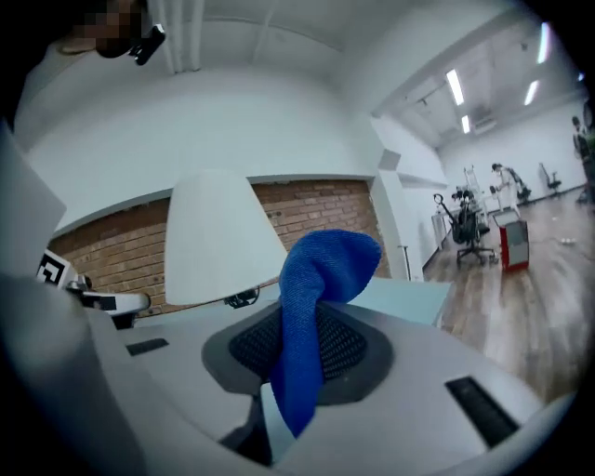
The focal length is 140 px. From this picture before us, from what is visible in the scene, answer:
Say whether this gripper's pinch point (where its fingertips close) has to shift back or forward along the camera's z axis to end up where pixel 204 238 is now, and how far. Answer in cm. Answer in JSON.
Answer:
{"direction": "forward", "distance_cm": 4.0}

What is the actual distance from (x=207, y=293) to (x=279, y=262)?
0.312 feet

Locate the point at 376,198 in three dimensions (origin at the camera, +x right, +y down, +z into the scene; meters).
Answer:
(0.829, -0.378, 1.391)

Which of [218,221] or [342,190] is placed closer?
[218,221]

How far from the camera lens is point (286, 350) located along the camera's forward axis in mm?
85

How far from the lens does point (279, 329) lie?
0.089 m

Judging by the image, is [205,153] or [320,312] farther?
[205,153]

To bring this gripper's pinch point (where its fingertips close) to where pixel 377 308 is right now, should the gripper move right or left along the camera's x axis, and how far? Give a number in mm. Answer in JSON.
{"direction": "right", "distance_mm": 231}

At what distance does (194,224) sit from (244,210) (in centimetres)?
6.7

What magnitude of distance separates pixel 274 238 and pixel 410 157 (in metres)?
2.992

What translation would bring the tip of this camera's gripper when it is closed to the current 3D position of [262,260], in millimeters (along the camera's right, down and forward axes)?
(-38, -19, 61)

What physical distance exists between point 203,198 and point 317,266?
6.57 inches

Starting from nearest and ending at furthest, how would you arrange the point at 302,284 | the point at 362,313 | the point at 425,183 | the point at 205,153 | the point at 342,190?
1. the point at 362,313
2. the point at 302,284
3. the point at 205,153
4. the point at 342,190
5. the point at 425,183

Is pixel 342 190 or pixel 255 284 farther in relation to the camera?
pixel 342 190

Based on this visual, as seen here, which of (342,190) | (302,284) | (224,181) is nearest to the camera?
(302,284)

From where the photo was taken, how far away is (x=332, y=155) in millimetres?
1120

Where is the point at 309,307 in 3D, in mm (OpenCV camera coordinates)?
(7, 53, 93)

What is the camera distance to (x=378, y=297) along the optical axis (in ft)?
1.293

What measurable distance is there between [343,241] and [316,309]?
55 mm

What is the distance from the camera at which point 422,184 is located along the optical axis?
2219 mm

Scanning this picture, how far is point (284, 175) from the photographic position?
915 millimetres

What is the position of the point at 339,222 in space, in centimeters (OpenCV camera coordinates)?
(35.2, -9.4, 119.6)

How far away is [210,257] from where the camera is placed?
0.141 meters

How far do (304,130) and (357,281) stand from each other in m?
1.310

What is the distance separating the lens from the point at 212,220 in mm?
155

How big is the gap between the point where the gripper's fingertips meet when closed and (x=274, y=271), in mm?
71

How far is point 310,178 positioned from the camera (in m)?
1.054
